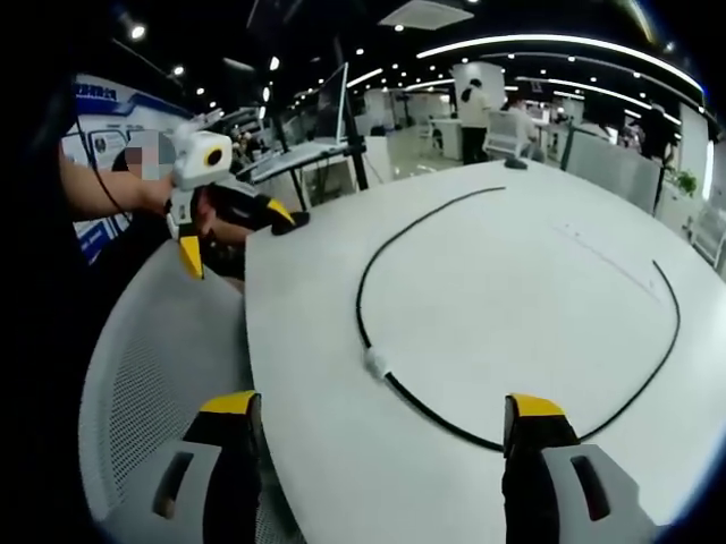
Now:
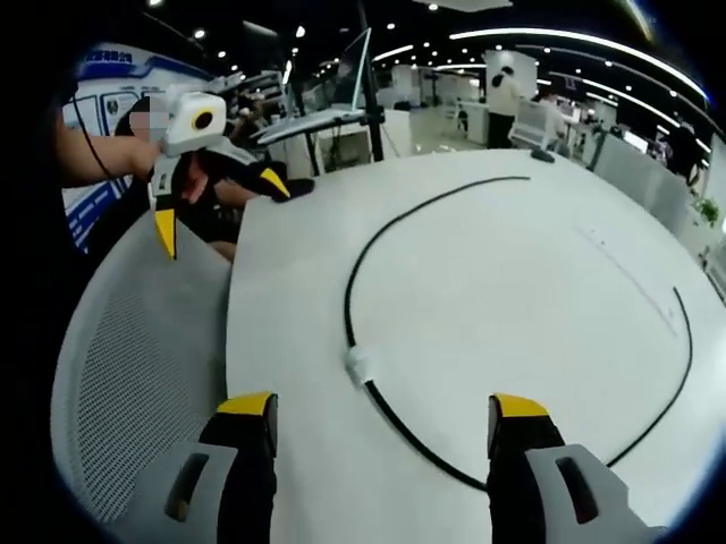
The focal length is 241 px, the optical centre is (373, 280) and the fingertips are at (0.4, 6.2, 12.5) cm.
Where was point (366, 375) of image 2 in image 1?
[385, 368]
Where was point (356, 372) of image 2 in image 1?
[376, 367]
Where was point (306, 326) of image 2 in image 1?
[325, 337]
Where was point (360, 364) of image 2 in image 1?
[378, 360]
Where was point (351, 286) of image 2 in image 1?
[359, 299]
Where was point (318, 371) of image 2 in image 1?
[341, 371]
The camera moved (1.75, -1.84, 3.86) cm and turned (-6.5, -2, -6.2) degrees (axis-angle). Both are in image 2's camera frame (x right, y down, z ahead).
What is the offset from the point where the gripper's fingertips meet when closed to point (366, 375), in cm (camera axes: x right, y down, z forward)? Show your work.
Match in image 1: (385, 368)
Lens distortion: small
Corrected for the turn = (385, 368) rotated by (6.5, 2, 6.2) degrees = (385, 339)
Disparity in y = 339 - 375 = -36 px
Pixels from centre = 339 - 280 = 59 px
Depth = (focal length * move down - pixels from centre * move ahead) / disparity = (241 * (-1.84) - 59 * 3.86) / (-36) = (-443.44 - 227.74) / (-36) = -671.18 / (-36) = 18.6 cm
Right of the camera ~ -0.5 cm
Down from the camera ~ 7.8 cm
From the fingertips = (right, down, depth) - fingertips = (-0.5, 7.8, 18.6) - (0.4, 6.2, 12.5) = (-0.9, 1.6, 6.1) cm
Would the fingertips close on that exact spot? no
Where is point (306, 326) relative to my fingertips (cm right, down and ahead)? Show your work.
Match in image 1: (325, 337)
Lens distortion: small
Corrected for the turn = (325, 337) rotated by (6.5, 2, 6.2) degrees = (330, 304)
Disparity in x = 330 - 306 = 24 px
Pixels from centre = 330 - 373 = -43 px
Depth = (focal length * move right - pixels from centre * move ahead) / disparity = (241 * 1.75 - (-43) * 3.86) / 24 = (421.75 - (-165.98)) / 24 = 587.73 / 24 = 24.5 cm
Right of the camera ~ -7.0 cm
Down from the camera ~ 4.9 cm
From the fingertips = (right, down, depth) - fingertips = (-7.0, 4.9, 24.5) - (0.4, 6.2, 12.5) = (-7.4, -1.3, 12.0) cm
Would the fingertips close on that exact spot? no
